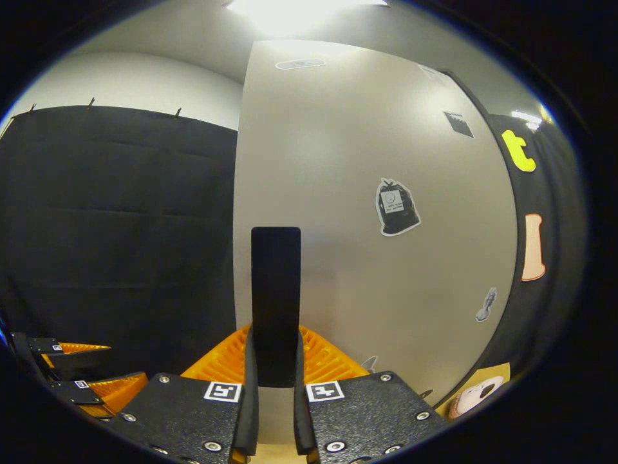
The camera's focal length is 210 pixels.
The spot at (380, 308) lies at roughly 15 centimetres from the camera.
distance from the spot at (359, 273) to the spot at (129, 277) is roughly 72 centimetres
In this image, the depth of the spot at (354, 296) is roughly 15 centimetres.
